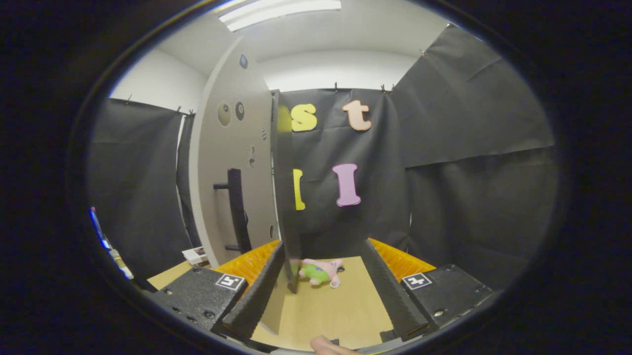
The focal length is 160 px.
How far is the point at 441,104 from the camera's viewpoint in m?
0.53

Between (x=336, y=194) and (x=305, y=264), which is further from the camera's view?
(x=336, y=194)

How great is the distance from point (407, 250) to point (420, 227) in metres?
0.27

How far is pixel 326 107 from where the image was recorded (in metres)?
1.06

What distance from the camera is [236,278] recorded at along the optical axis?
6.9cm

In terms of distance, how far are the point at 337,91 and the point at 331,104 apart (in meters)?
0.16

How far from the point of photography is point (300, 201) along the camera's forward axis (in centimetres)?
106.9

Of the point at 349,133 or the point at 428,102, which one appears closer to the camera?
the point at 428,102

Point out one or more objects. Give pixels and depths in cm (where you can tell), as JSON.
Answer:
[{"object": "shoe cabinet door", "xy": [232, 162]}, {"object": "small pink-and-green plush toy", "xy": [321, 272], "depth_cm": 61.5}, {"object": "wooden tabletop", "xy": [326, 310]}, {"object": "small white box", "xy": [195, 254]}]

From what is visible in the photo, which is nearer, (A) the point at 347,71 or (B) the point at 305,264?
(B) the point at 305,264

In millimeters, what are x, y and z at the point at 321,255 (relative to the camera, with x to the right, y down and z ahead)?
(7, 649, 1049)

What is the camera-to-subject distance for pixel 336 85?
109.1 centimetres

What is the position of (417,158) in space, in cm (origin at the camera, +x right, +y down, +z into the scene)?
(58.7, -14.4, 83.0)

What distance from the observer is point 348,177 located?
1036mm

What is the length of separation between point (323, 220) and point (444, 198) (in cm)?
78.1

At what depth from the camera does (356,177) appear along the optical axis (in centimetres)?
103.1

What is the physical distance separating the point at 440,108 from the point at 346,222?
993mm

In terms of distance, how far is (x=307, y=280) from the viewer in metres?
0.64
